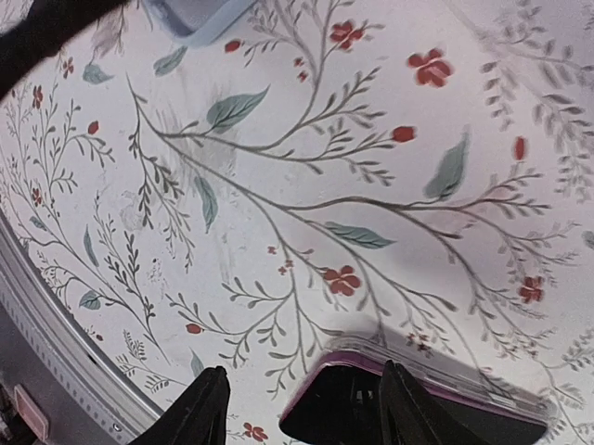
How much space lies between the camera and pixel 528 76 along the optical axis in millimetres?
94

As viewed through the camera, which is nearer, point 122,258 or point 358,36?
point 358,36

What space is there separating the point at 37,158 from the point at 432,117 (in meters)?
0.26

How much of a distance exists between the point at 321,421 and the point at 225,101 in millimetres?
158

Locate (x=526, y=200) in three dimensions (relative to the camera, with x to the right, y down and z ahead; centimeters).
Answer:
(9.3, -0.8, 10.5)

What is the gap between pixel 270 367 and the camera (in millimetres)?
158

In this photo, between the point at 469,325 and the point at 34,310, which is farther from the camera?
the point at 34,310

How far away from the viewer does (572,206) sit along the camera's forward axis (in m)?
0.10

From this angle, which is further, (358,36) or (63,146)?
(63,146)

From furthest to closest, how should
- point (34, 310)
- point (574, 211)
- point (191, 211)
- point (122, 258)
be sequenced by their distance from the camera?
point (34, 310) > point (122, 258) > point (191, 211) > point (574, 211)

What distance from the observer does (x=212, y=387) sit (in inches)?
3.27

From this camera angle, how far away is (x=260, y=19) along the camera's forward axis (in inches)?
4.63

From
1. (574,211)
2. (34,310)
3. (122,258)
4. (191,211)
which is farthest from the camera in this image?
(34,310)

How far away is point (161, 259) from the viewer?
16.0 centimetres

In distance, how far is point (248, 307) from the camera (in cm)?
15.2

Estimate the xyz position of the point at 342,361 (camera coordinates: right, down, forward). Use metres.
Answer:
(0.018, 0.059, 0.122)

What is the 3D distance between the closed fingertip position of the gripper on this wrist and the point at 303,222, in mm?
66

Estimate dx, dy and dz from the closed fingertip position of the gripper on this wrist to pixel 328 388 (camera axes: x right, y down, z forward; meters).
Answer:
(0.012, 0.023, 0.034)

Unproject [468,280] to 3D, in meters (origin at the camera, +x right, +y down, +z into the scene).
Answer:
(0.072, 0.025, 0.120)

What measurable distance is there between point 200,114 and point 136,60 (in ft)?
0.18

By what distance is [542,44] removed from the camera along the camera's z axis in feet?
0.29

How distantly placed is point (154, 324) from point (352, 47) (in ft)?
0.60

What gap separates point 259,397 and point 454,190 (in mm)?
153

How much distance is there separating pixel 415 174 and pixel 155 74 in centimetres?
13.1

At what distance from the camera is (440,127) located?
0.11 meters

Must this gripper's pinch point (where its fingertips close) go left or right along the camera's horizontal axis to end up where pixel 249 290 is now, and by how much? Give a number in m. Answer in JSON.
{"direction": "left", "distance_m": 0.025}

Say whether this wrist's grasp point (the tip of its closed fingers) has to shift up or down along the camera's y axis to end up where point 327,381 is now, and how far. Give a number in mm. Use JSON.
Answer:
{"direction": "down", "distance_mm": 18}
